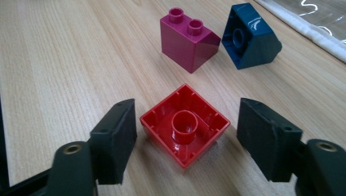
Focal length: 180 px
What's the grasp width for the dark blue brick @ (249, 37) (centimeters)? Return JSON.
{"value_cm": 3.5}
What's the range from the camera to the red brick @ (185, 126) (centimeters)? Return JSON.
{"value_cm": 9.8}
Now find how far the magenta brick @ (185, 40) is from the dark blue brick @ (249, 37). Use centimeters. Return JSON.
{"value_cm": 4.3}
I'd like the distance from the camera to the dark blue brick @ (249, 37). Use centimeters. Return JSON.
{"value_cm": 11.5}
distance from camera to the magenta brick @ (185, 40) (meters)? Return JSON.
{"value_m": 0.109}
